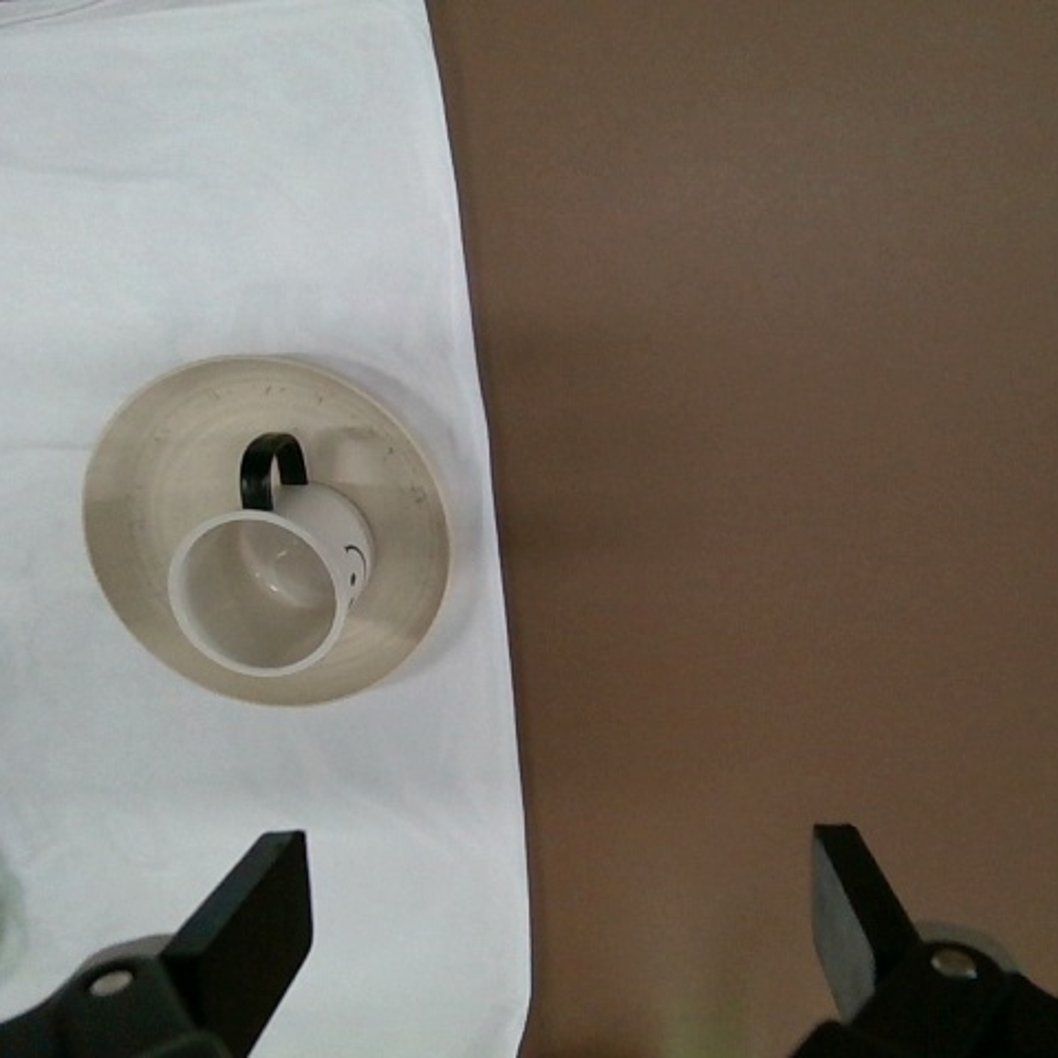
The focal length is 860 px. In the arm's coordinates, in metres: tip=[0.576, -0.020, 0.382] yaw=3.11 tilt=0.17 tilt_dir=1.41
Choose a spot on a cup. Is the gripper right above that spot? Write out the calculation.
Cup: pixel (267, 578)
Going straight down, the gripper lands at: (608, 453)
Error right in the image ≈ -0.222 m
Error up in the image ≈ -0.080 m
Image right, in the arm's axes = (cos(yaw), sin(yaw)) = (cos(3.11), sin(3.11)) = (-1.000, 0.032)
Image up, in the arm's axes = (-sin(yaw), cos(yaw)) = (-0.032, -1.000)
Move = error right × image right + error up × image up = -0.222 × (-1.000, 0.032) + (-0.080) × (-0.032, -1.000) = (0.225, 0.073) m
Goal = tip + move = (0.576, -0.020) + (0.225, 0.073) = (0.801, 0.053) m
Length of the move = √(0.225² + 0.073²) = 0.237 m
Lined up (within 0.02 m)? 0.237 ≥ 0.02, so no
